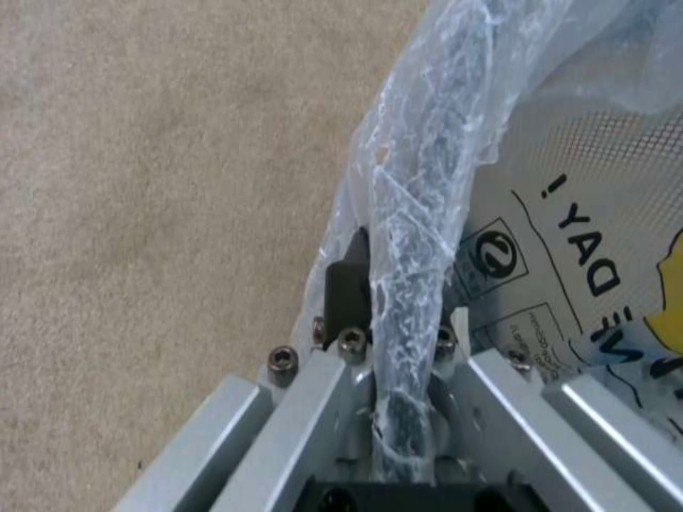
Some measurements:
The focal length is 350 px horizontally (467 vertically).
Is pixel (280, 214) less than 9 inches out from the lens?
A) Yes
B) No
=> B
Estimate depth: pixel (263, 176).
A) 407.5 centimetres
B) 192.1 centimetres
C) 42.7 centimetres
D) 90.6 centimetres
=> C
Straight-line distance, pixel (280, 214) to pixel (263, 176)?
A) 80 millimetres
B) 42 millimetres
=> B
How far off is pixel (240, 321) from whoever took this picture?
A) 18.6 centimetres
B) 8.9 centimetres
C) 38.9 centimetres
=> C
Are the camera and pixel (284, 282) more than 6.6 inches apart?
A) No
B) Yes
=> B
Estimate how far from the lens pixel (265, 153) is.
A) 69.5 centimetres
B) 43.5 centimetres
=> B
